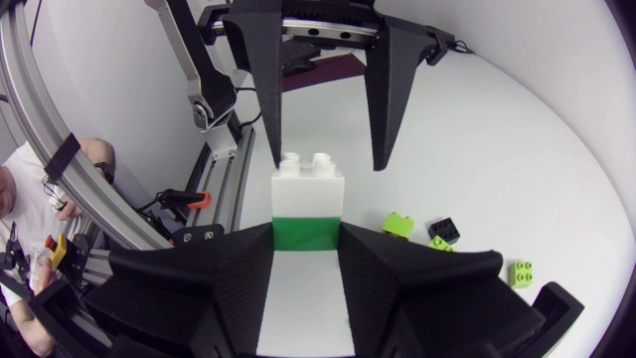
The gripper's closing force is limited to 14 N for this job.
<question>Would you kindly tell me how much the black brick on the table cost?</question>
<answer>I'm sorry, but the price of the black brick can't be told from a photo.</answer>
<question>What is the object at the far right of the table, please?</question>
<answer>A light green toy brick</answer>
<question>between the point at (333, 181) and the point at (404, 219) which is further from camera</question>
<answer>The point at (404, 219)</answer>
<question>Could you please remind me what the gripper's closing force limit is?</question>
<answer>14 N</answer>
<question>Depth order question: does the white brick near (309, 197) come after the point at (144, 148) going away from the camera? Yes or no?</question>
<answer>No</answer>
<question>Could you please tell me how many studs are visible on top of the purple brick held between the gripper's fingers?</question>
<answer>The brick on top between the fingers is white, not purple, and it appears to have four studs.</answer>
